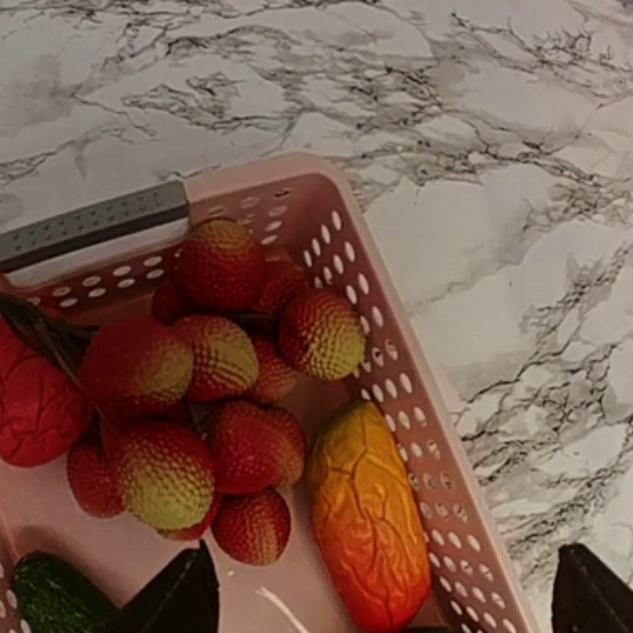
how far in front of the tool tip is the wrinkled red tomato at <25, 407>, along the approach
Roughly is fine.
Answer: 8cm.
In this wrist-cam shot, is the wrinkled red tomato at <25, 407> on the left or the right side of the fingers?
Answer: Left.
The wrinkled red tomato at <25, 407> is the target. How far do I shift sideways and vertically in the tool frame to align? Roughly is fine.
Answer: 14cm to the left, 3cm down.
